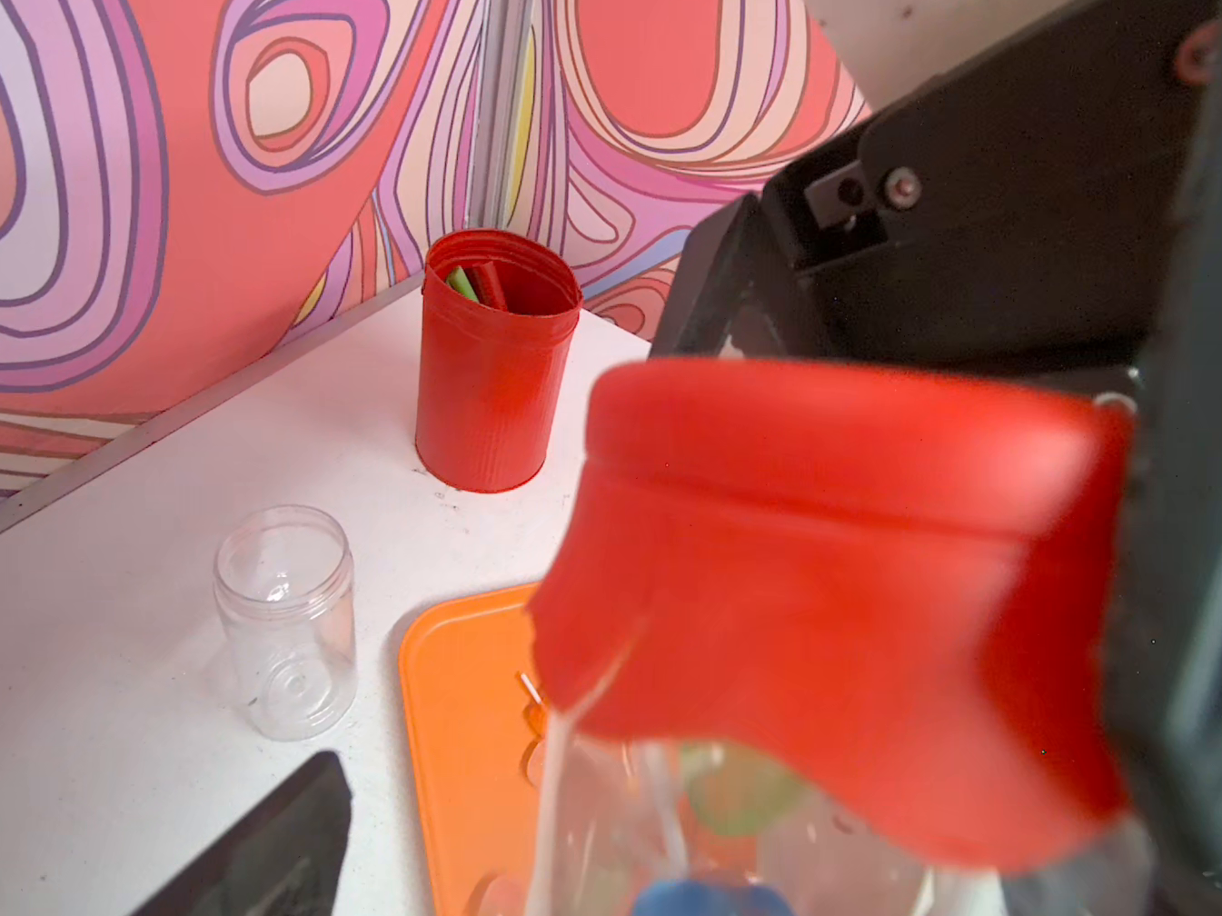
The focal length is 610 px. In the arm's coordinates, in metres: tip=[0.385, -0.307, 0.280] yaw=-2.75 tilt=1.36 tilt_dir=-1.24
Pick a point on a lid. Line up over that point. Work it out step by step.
Lid: at (835, 602)
Where the gripper would land: (643, 785)
Error right in the picture ≈ -0.003 m
Error up in the picture ≈ -0.014 m, after correcting for the viewing angle (in raw pixels, the point is above the landing spot)
Picture right, in the arm's axes = (cos(yaw), sin(yaw)) = (cos(-2.75), sin(-2.75)) = (-0.924, -0.382)
Picture up, in the arm's axes = (-sin(yaw), cos(yaw)) = (0.382, -0.924)
Move = error right * picture right + error up * picture up = -0.003 * (-0.924, -0.382) + (-0.014) * (0.382, -0.924) = (-0.003, 0.014) m
Goal = tip + move = (0.385, -0.307) + (-0.003, 0.014) = (0.382, -0.293) m
Distance to move = sqrt((-0.003)^2 + 0.014^2) = 0.014 m
Lined up before moving (within 0.02 m)? 0.014 < 0.02, so yes
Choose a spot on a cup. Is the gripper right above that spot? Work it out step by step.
Cup: at (493, 375)
Where the gripper would land: (643, 785)
Error right in the picture ≈ -0.059 m
Error up in the picture ≈ 0.295 m
Picture right, in the arm's axes = (cos(yaw), sin(yaw)) = (cos(-2.75), sin(-2.75)) = (-0.924, -0.382)
Picture up, in the arm's axes = (-sin(yaw), cos(yaw)) = (0.382, -0.924)
Move = error right * picture right + error up * picture up = -0.059 * (-0.924, -0.382) + 0.295 * (0.382, -0.924) = (0.167, -0.250) m
Goal = tip + move = (0.385, -0.307) + (0.167, -0.250) = (0.552, -0.557) m
Distance to move = sqrt(0.167^2 + (-0.250)^2) = 0.301 m
Lined up (within 0.02 m)? 0.301 >= 0.02, so no
